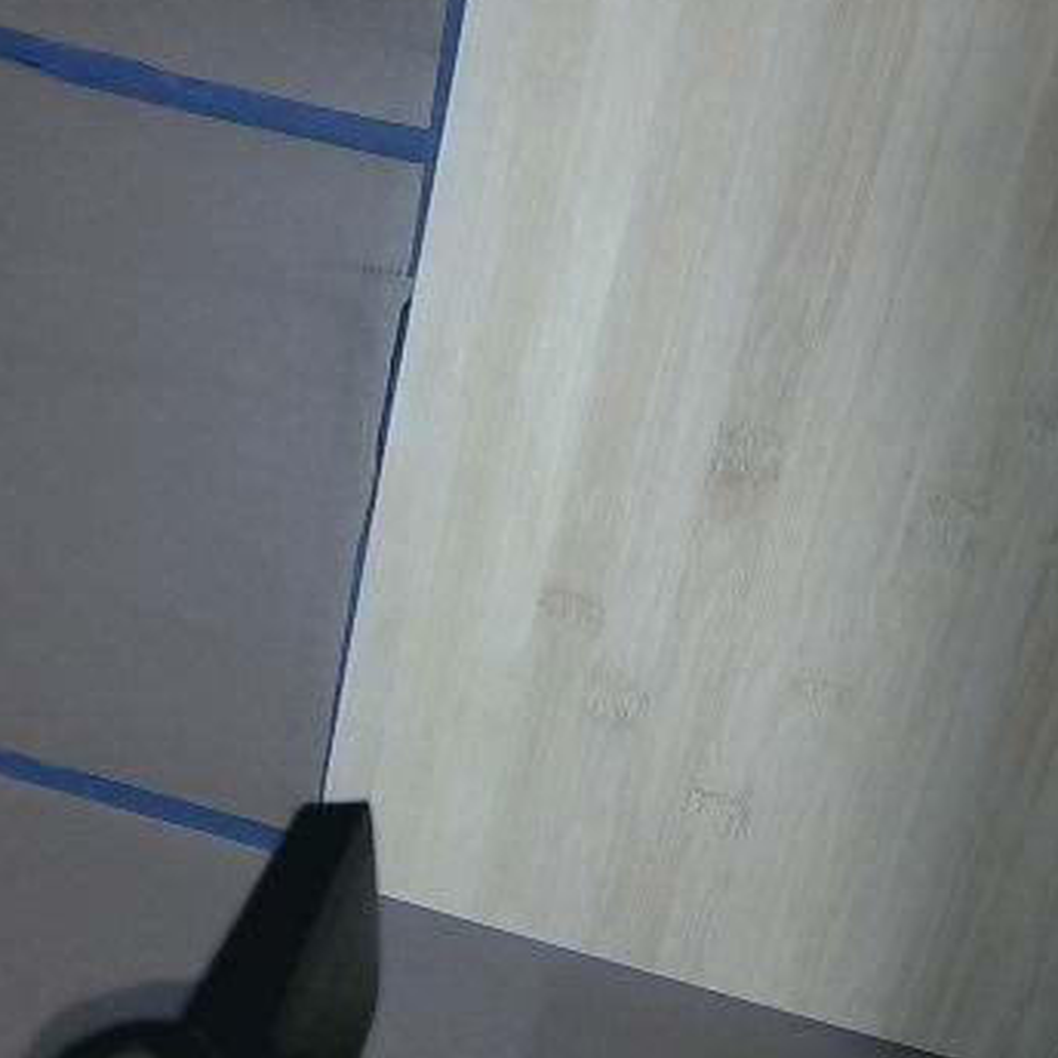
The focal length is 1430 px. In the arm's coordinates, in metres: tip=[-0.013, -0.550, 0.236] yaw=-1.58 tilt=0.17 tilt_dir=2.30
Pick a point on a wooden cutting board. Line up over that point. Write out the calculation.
Wooden cutting board: pixel (896, 269)
Spot straight below the gripper: (848, 345)
Gap right in the image ~ 0.012 m
Gap up in the image ~ 0.021 m
Image right, in the arm's axes = (cos(yaw), sin(yaw)) = (cos(-1.58), sin(-1.58)) = (-0.009, -1.000)
Image up, in the arm's axes = (-sin(yaw), cos(yaw)) = (1.000, -0.009)
Move = gap right * image right + gap up * image up = 0.012 * (-0.009, -1.000) + 0.021 * (1.000, -0.009) = (0.021, -0.012) m
Goal = tip + move = (-0.013, -0.550) + (0.021, -0.012) = (0.008, -0.562) m
Length of the move = sqrt(0.021**2 + (-0.012)**2) = 0.024 m
Lined up before the move (within 0.02 m)? 0.024 >= 0.02, so no
